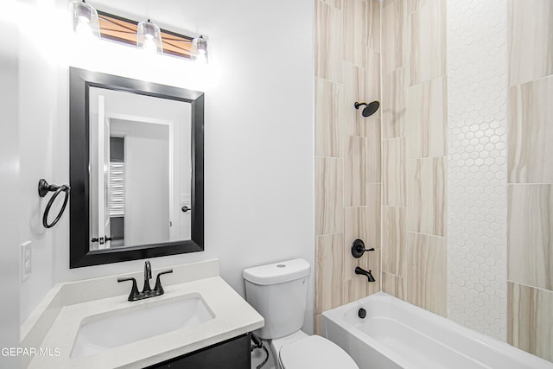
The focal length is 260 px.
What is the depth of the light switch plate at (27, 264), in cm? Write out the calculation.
Edges: (25, 241), (25, 280)
Actual size: about 12.0 cm
Size in pixels = 280 - 241 = 39 px
Distance = focal length * actual size / size in pixels = 260 * 12.0 / 39 = 80.0 cm
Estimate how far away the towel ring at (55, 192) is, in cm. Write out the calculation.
Edges: (44, 179), (44, 228)
Actual size: about 17.4 cm
Size in pixels = 228 - 179 = 49 px
Distance = focal length * actual size / size in pixels = 260 * 17.4 / 49 = 92.3 cm
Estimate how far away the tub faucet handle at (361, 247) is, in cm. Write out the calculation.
Edges: (350, 248), (374, 248)
Actual size: about 17.8 cm
Size in pixels = 374 - 350 = 24 px
Distance = focal length * actual size / size in pixels = 260 * 17.8 / 24 = 192.8 cm
